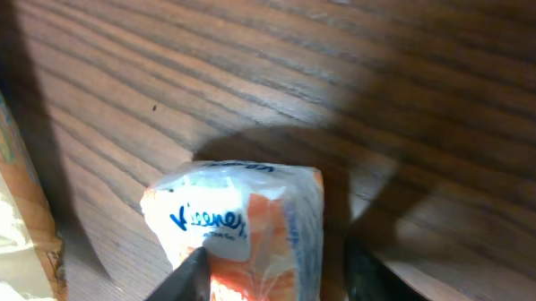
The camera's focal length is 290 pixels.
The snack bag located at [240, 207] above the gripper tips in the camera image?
Yes.
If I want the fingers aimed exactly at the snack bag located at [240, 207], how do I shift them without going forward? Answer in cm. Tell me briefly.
You'd go 0.7 cm left and 2.7 cm up.
